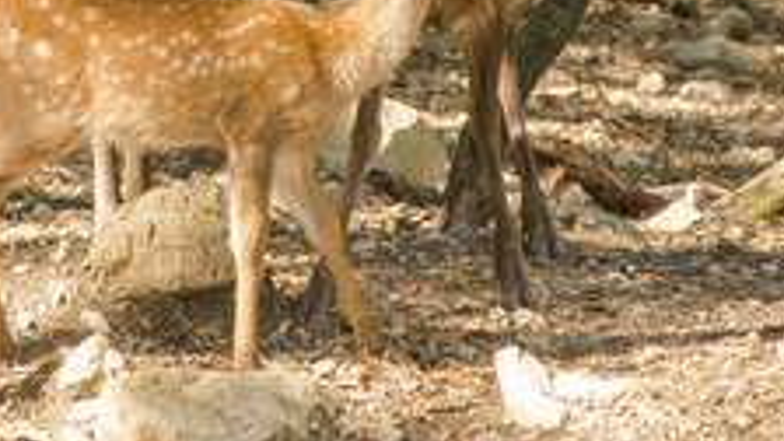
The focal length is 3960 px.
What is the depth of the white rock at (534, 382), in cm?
973.4
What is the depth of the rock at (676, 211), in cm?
1425.8
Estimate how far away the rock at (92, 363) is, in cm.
960.9
